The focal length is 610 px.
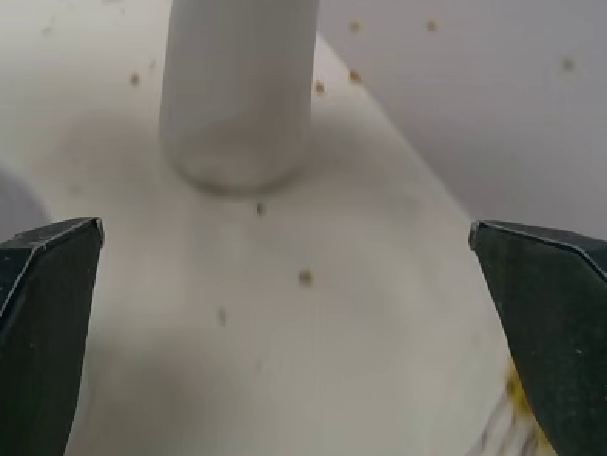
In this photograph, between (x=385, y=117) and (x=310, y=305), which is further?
(x=385, y=117)

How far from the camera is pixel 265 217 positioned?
0.319 meters

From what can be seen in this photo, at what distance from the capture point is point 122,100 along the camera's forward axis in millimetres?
349

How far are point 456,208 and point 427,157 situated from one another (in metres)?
0.040

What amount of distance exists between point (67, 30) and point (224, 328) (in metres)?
0.241

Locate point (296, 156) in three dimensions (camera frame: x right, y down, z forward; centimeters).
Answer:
(-0.4, -3.7, 31.2)

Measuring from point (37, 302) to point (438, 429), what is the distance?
23.2 cm

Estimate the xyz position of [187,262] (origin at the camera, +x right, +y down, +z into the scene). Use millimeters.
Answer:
(-56, 17, 293)

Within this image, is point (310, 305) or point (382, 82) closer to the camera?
point (310, 305)

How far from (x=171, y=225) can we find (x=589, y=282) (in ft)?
0.814

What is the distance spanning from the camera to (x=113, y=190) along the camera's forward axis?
0.309 meters

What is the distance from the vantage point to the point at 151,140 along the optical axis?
33.5 centimetres

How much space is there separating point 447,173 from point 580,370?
298mm

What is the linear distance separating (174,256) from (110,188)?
0.054 m

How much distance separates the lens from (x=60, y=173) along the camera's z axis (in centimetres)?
30.8

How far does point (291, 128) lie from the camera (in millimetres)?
293

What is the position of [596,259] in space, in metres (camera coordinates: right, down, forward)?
(0.035, 0.004, 0.078)

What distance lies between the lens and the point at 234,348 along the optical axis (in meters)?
0.270

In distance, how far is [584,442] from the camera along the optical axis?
7.9 centimetres

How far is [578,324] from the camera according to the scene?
79mm
